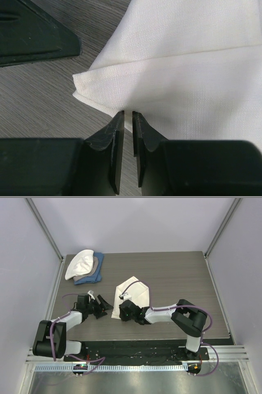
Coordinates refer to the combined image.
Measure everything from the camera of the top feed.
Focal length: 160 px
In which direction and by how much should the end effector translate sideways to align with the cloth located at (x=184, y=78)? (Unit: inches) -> Taken left-right from the claw, the cloth located at (x=184, y=78) is located 1.8 in to the right.
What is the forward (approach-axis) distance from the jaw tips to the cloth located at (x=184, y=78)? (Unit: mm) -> Projected onto the approach axis, the distance from the fingertips to the cloth located at (x=184, y=78) comes to 12 mm.
